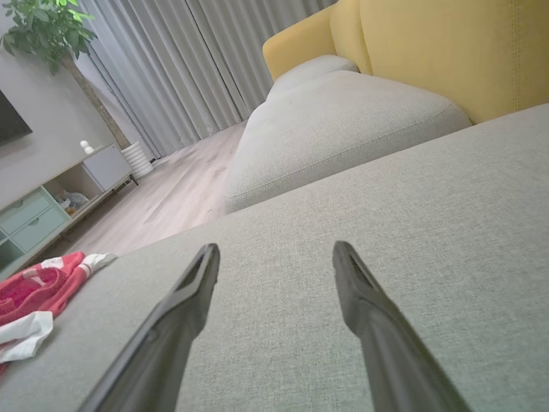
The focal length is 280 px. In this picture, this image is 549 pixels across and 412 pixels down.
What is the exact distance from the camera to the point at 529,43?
439mm

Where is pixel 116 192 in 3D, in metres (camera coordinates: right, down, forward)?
(-1.812, -0.153, 3.234)

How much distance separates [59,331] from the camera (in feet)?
1.138

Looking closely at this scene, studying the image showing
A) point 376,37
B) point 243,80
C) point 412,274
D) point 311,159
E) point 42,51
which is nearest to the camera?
point 412,274

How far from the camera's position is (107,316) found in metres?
0.328

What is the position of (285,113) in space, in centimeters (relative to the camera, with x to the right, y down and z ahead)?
(3.5, -31.1, 97.7)

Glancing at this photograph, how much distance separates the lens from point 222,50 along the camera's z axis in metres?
3.397

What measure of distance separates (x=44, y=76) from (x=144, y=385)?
3.816 metres

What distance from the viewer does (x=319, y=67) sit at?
1889 millimetres

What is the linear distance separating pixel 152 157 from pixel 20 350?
4086mm

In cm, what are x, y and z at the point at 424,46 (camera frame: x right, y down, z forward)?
(37.9, -40.5, 73.8)

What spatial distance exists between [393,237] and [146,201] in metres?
2.438

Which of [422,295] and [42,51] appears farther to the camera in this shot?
[42,51]

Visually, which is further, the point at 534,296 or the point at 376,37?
the point at 376,37

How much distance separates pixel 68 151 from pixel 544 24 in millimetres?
3436

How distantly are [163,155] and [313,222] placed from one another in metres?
4.128

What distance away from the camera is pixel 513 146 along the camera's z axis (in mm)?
303

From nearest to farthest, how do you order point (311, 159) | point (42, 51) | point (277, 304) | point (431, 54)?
1. point (277, 304)
2. point (311, 159)
3. point (431, 54)
4. point (42, 51)

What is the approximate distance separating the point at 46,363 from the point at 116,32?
4102mm

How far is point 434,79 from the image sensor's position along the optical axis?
28.62 inches

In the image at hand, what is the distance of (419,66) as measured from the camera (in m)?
0.808

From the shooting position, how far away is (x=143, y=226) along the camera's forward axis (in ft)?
6.000

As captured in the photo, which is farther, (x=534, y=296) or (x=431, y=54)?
(x=431, y=54)
